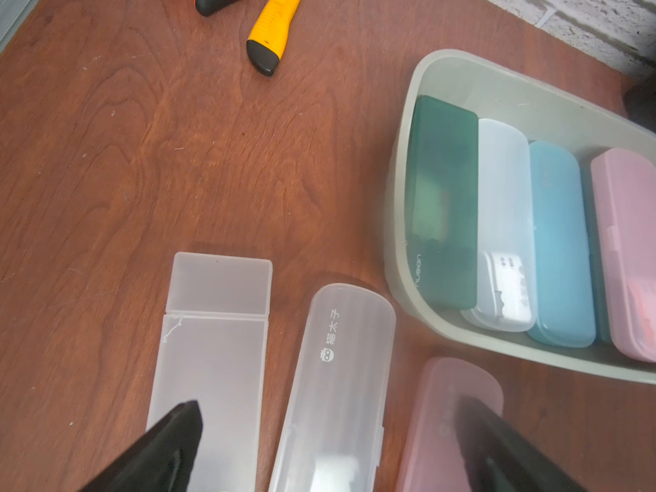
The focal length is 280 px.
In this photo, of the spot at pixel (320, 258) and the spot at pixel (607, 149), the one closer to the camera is the spot at pixel (320, 258).
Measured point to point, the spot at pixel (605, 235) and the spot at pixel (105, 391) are 18.7 inches apart.
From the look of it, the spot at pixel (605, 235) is 11.4 inches from the camera.
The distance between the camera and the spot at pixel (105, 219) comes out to 8.7 inches.
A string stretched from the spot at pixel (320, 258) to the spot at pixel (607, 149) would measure 14.2 inches.
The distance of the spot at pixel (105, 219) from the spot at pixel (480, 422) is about 10.7 inches.
